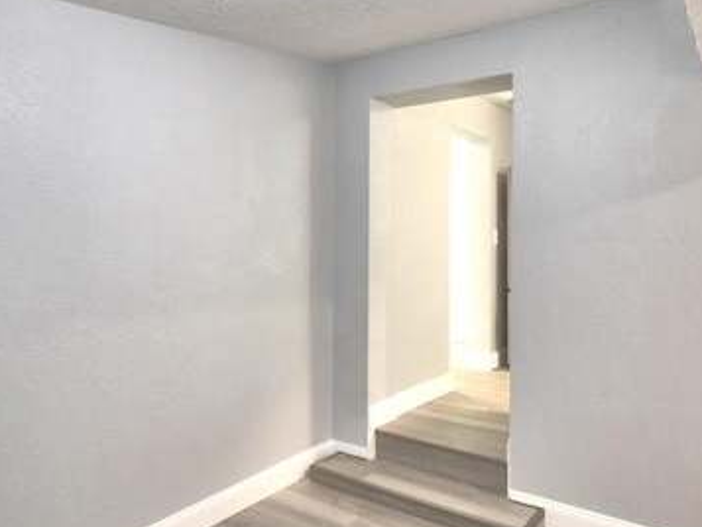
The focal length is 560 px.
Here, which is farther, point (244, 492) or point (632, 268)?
point (244, 492)

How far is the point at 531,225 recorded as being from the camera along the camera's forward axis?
265cm

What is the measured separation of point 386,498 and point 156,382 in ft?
4.32

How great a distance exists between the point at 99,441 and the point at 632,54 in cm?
280

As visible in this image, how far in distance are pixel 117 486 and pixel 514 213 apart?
2.17 metres

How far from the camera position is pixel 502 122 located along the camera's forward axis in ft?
17.1

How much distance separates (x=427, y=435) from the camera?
3.29 m

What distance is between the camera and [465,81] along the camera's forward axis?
2.84m

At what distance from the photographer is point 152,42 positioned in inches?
100

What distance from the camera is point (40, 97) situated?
220 cm

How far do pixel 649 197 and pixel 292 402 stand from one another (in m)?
2.15

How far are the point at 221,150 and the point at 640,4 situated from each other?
2.02 meters

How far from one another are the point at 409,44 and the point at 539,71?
0.75 metres

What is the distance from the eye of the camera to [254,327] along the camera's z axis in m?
3.05

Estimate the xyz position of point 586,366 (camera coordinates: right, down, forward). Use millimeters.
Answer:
(1071, 463, 2522)

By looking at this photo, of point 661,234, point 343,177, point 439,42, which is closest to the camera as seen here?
point 661,234

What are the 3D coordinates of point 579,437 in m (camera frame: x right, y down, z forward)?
(1.05, 0.79, 2.56)

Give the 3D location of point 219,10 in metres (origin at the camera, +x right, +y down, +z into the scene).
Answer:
(-0.57, -1.09, 2.41)

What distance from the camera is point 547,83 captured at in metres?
2.56

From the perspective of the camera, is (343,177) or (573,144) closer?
(573,144)

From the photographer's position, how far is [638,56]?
2317mm

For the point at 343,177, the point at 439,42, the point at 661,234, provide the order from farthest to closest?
1. the point at 343,177
2. the point at 439,42
3. the point at 661,234

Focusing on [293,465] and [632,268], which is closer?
[632,268]
